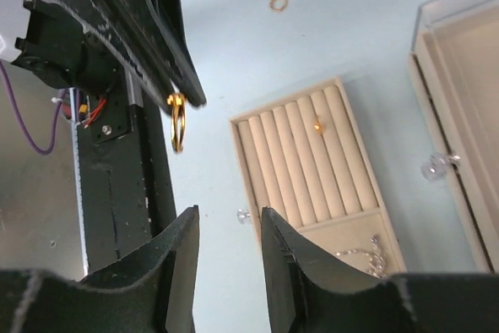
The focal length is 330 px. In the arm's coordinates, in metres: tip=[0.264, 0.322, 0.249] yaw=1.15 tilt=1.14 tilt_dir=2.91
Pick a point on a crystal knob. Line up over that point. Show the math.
Crystal knob: at (434, 169)
Where the gripper would land: (313, 232)
Error right in the image ≈ 0.116 m
Error up in the image ≈ 0.052 m
Image right, in the arm's axes = (cos(yaw), sin(yaw)) = (cos(1.15), sin(1.15)) = (0.408, 0.913)
Image up, in the arm's axes = (-sin(yaw), cos(yaw)) = (-0.913, 0.408)
Move = error right × image right + error up × image up = 0.116 × (0.408, 0.913) + 0.052 × (-0.913, 0.408) = (0.000, 0.127) m
New position = tip + move = (0.264, 0.322) + (0.000, 0.127) = (0.264, 0.449) m
Distance to move = √(0.000² + 0.127²) = 0.127 m
Already lined up (within 0.02 m)? 0.127 ≥ 0.02, so no
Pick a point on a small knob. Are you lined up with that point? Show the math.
Small knob: at (242, 215)
Where the gripper would land: (313, 232)
Error right in the image ≈ -0.077 m
Error up in the image ≈ 0.020 m
Image right, in the arm's axes = (cos(yaw), sin(yaw)) = (cos(1.15), sin(1.15)) = (0.408, 0.913)
Image up, in the arm's axes = (-sin(yaw), cos(yaw)) = (-0.913, 0.408)
Move = error right × image right + error up × image up = -0.077 × (0.408, 0.913) + 0.020 × (-0.913, 0.408) = (-0.050, -0.062) m
New position = tip + move = (0.264, 0.322) + (-0.050, -0.062) = (0.214, 0.260) m
Distance to move = √((-0.050)² + (-0.062)²) = 0.080 m
Lined up (within 0.02 m)? 0.080 ≥ 0.02, so no
